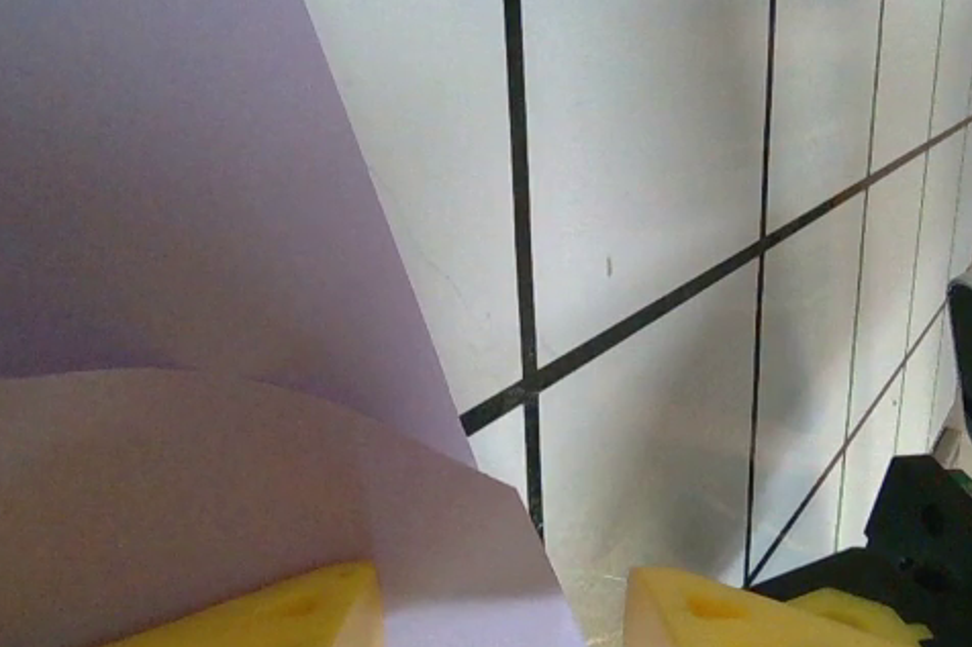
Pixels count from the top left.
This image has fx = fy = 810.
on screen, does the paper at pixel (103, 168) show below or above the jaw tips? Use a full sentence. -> The paper at pixel (103, 168) appears above the jaw tips in the camera image.
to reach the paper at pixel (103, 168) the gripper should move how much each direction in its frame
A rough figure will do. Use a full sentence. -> The end effector reaches the paper at pixel (103, 168) with its fingertips after moving 1 inch to the left, 2 inches up and 0 inches back.
